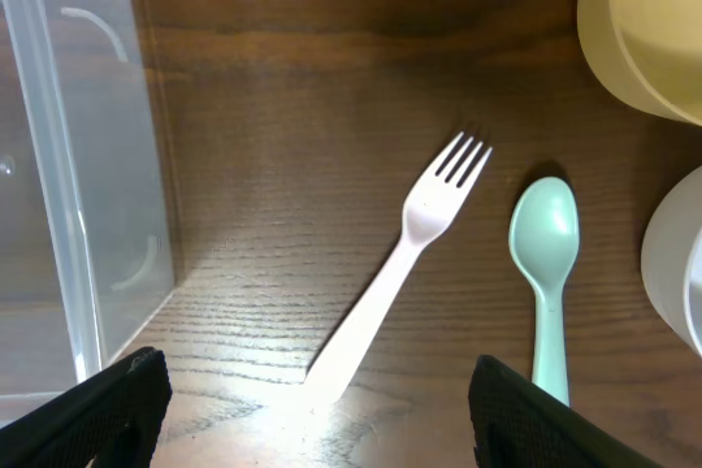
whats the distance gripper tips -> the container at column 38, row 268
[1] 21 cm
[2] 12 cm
1
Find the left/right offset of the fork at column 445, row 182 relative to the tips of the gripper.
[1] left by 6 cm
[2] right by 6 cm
2
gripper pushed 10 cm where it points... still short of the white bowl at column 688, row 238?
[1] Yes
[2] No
2
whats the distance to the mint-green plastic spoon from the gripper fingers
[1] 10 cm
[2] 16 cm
2
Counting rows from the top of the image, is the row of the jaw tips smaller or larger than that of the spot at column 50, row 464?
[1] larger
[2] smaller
2
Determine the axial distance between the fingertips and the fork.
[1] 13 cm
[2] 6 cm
1
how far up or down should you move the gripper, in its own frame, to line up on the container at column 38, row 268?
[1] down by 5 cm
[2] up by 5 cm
1
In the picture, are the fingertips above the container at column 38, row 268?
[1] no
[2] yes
1
